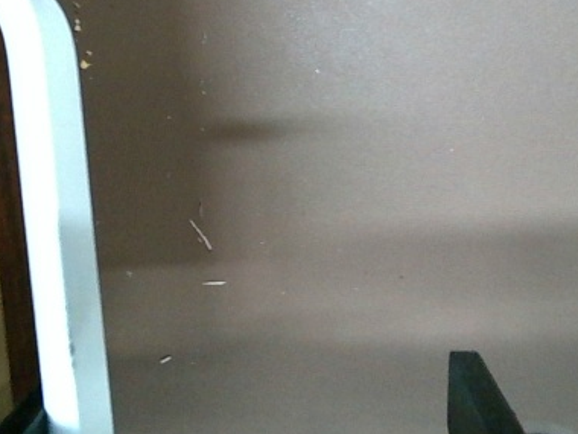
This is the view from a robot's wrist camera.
the move, not forward, that aims the claw at the handle?
[1] 4.1 cm left and 7.4 cm up [2] 4.1 cm right and 7.4 cm down [3] 4.1 cm left and 7.4 cm down [4] 4.1 cm right and 7.4 cm up

[1]

What's the range from the camera to the handle?
[1] 11.2 cm [2] 16.6 cm [3] 24.5 cm

[1]

